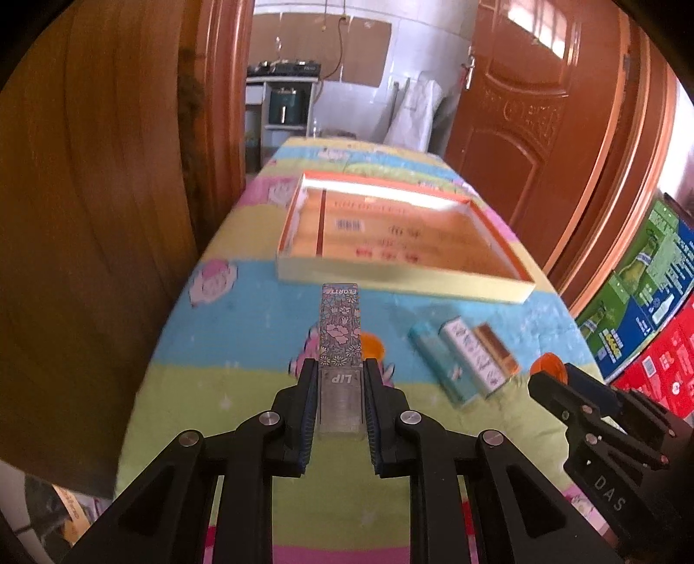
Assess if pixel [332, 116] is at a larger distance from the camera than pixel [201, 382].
yes
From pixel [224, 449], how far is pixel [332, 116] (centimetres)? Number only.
237.5
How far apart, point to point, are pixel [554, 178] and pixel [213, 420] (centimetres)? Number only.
92.4
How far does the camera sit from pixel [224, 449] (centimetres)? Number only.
6.3
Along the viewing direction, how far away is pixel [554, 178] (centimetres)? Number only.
54.8
